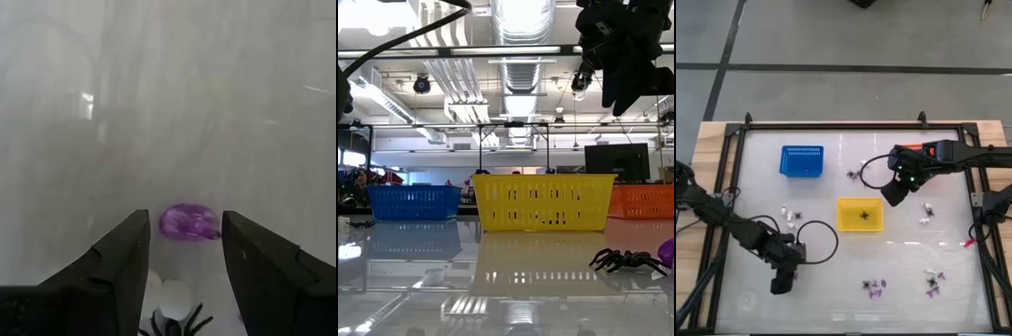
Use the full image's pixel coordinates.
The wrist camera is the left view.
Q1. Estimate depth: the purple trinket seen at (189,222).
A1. Approx. 0.110 meters.

